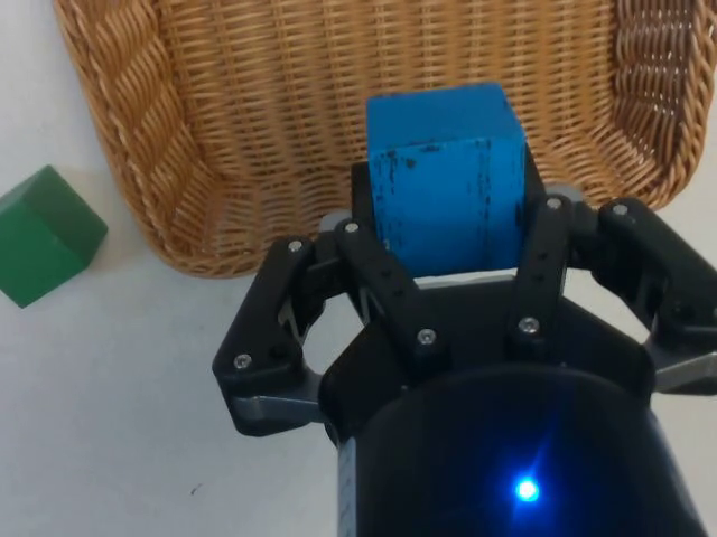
> What's the camera depth reading for the spot at pixel <368, 91>?
The camera is 37.8 centimeters from the spot at pixel <368, 91>.
> Going by depth from the camera, is the spot at pixel <286, 138> the nearer one relative to the spot at pixel <388, 299>? Yes or no?
no
> Okay, the spot at pixel <313, 458> versus the spot at pixel <597, 88>: which one's closer to the camera?
The spot at pixel <597, 88>, I think.
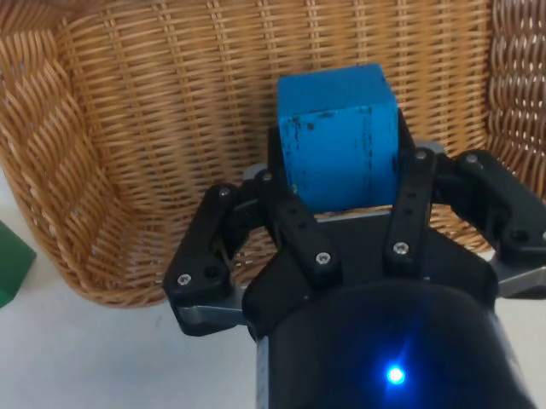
> What's the camera depth reading for the spot at pixel <178, 152>?
The camera is 31.8 centimeters from the spot at pixel <178, 152>.
> Going by depth from the camera, is the spot at pixel <66, 119> the nearer one relative to the spot at pixel <287, 358>? Yes or no?
no
> Okay, the spot at pixel <295, 121> versus the spot at pixel <84, 375>: which one's closer to the camera?
The spot at pixel <295, 121>, I think.
